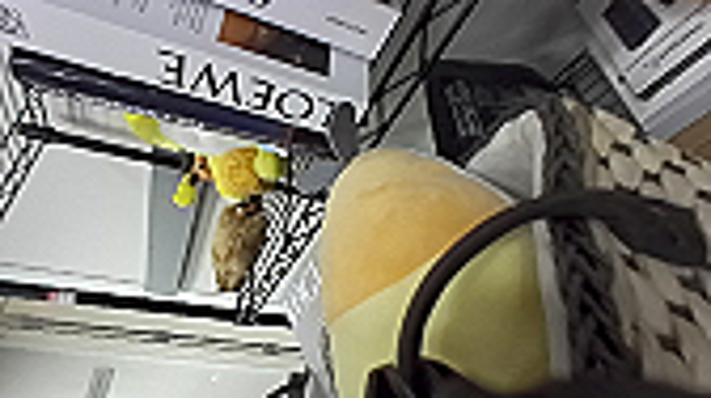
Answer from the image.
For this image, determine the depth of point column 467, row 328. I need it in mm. Approx. 111 mm
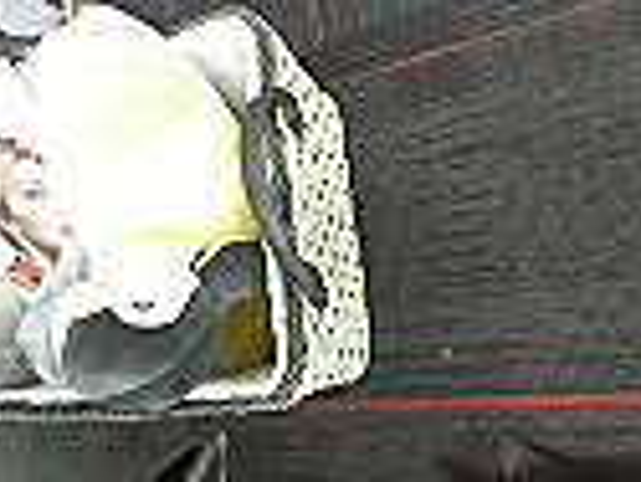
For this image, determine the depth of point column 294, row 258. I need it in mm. Approx. 267 mm
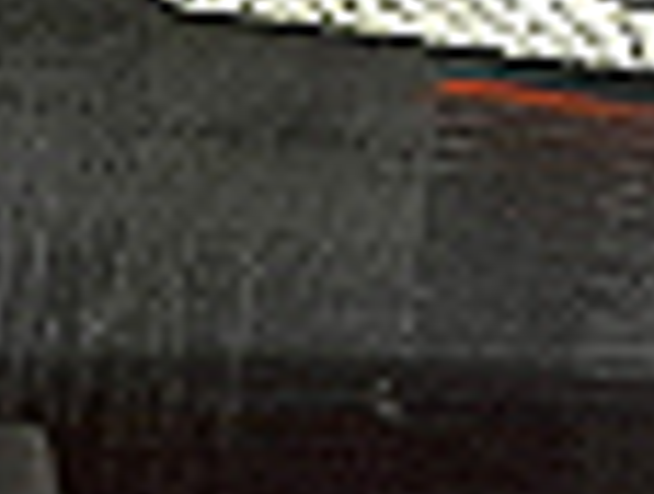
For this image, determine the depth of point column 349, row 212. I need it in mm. Approx. 541 mm
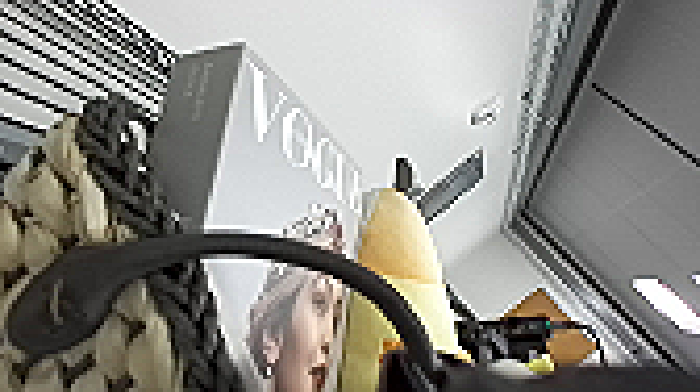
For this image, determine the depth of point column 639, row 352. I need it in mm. Approx. 3256 mm
